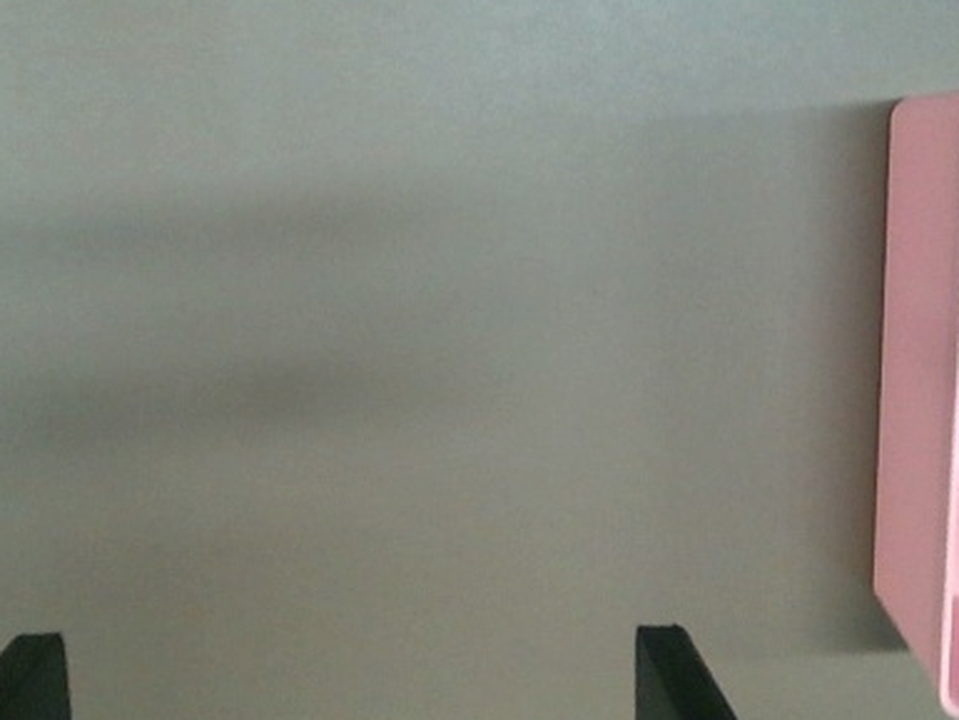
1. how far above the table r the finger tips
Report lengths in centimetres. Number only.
39
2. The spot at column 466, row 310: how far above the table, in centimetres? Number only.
0
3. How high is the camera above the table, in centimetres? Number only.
54
